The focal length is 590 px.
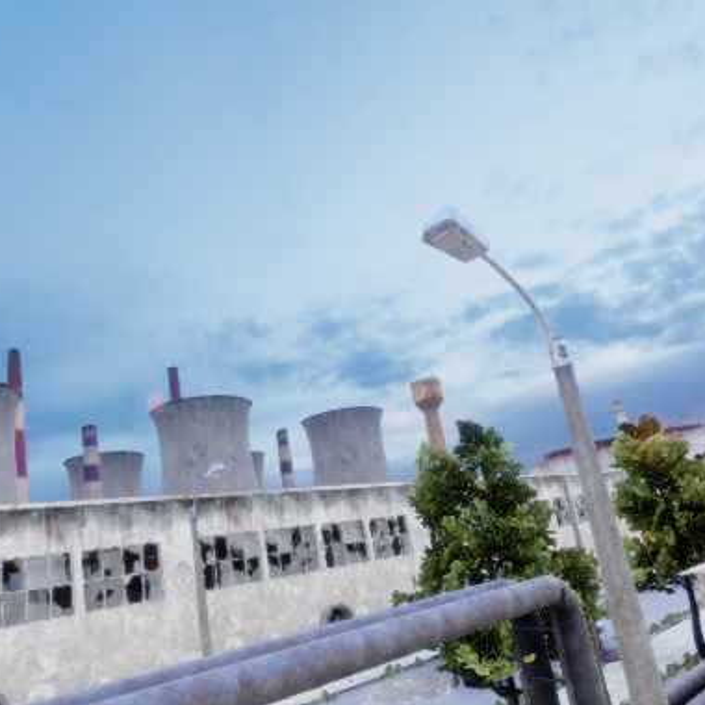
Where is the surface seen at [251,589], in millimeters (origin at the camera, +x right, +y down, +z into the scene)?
(-5259, 12288, 28783)

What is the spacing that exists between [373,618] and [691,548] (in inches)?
770

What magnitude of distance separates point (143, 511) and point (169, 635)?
5734 mm

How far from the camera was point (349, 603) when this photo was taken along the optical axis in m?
33.0

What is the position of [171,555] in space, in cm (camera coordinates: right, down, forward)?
(-862, 977, 2640)

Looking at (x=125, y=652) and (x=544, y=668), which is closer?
(x=544, y=668)

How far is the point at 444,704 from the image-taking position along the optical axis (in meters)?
22.5

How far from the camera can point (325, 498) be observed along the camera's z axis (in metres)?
34.5

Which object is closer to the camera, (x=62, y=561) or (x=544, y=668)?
(x=544, y=668)

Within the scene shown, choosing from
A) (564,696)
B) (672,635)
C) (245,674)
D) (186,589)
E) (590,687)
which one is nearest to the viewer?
(245,674)

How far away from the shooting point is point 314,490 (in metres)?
33.7

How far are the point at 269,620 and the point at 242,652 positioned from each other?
76.0ft

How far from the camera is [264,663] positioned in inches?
278

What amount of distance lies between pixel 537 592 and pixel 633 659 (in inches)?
180

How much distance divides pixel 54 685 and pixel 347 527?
133ft

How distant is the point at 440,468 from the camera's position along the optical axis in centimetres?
1614

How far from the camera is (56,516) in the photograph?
23407mm

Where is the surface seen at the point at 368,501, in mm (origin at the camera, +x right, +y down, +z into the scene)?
(814, 9759, 36919)

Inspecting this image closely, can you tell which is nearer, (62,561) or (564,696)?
(564,696)

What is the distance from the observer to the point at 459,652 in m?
13.2

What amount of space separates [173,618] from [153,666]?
2.18 meters

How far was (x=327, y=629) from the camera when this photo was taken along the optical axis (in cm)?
920

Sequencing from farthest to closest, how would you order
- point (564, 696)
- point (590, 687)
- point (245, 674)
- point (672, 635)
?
point (672, 635), point (564, 696), point (590, 687), point (245, 674)
